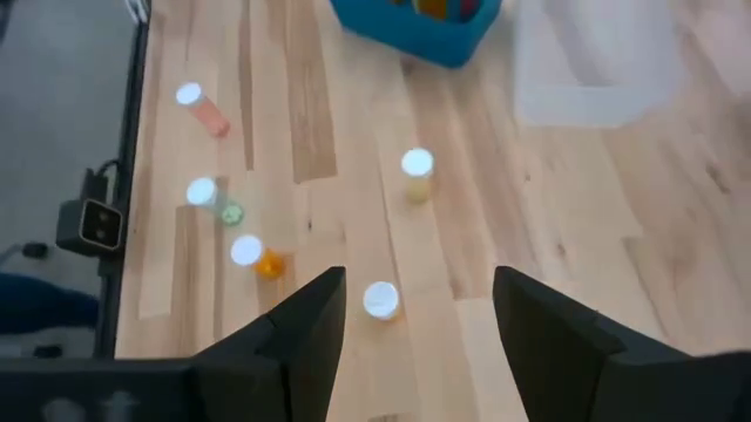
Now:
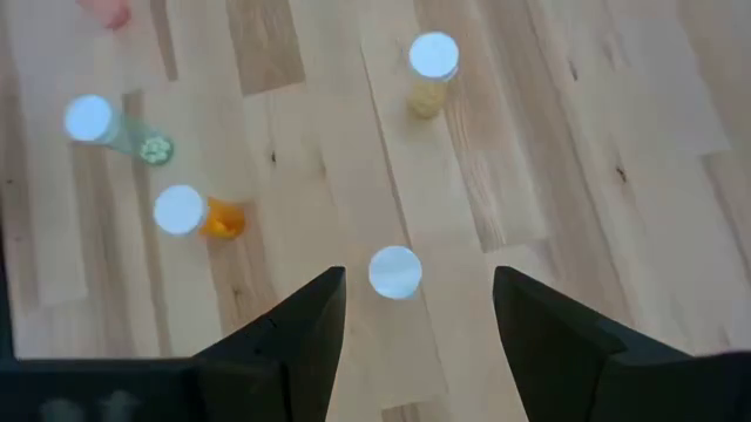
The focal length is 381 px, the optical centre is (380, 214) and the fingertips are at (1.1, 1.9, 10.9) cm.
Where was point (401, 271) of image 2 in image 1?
[385, 297]
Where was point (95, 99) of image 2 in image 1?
[205, 179]
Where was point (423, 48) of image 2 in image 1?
[410, 157]
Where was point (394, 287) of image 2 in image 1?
[381, 309]
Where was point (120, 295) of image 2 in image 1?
[192, 313]
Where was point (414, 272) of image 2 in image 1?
[394, 298]
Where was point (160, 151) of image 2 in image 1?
[234, 215]
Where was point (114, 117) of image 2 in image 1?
[216, 191]
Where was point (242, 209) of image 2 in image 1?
[284, 259]
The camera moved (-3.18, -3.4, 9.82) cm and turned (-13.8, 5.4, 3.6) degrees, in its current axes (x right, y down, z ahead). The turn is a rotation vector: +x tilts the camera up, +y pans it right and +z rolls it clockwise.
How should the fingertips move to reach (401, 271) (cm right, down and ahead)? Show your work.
In image 1: (385, 297)
Lens distortion: small
With the camera's turn undone = (385, 297) rotated by (13.8, -5.4, -3.6) degrees = (351, 205)
Disparity in y = 205 − 271 = -66 px
Pixels from centre = 205 − 214 = -9 px
Depth = (focal length × move down − pixels from centre × move ahead) / disparity = (381 × (-3.4) − (-9) × 9.82) / (-66) = (-1295.4 − (-88.38)) / (-66) = -1207.02 / (-66) = 18.3 cm
Right of the camera = (x − centre x) × depth / focal length = (401 − 380) × 18.3 / 381 = 1.0 cm
Down from the camera = (y − centre y) × depth / focal length = (271 − 214) × 18.3 / 381 = 2.7 cm
Offset = (right, down, depth) − fingertips = (1.0, 2.7, 18.3) − (1.1, 1.9, 10.9) = (-0.1, 0.8, 7.4) cm
Would closing now pinch that exact spot? no
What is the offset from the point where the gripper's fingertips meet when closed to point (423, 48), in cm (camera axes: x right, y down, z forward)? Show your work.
In image 1: (410, 157)
Lens distortion: small
With the camera's turn undone = (410, 157) rotated by (13.8, -5.4, -3.6) degrees = (368, 57)
Disparity in x = 368 − 423 = -55 px
Pixels from centre = 368 − 380 = -12 px
Depth = (focal length × move right − pixels from centre × move ahead) / disparity = (381 × (-3.18) − (-12) × 9.82) / (-55) = (-1211.58 − (-117.84)) / (-55) = -1093.74 / (-55) = 19.9 cm
Right of the camera = (x − centre x) × depth / focal length = (423 − 380) × 19.9 / 381 = 2.2 cm
Down from the camera = (y − centre y) × depth / focal length = (48 − 214) × 19.9 / 381 = -8.7 cm
Offset = (right, down, depth) − fingertips = (2.2, -8.7, 19.9) − (1.1, 1.9, 10.9) = (1.1, -10.6, 9.0) cm
Would closing now pinch that exact spot? no
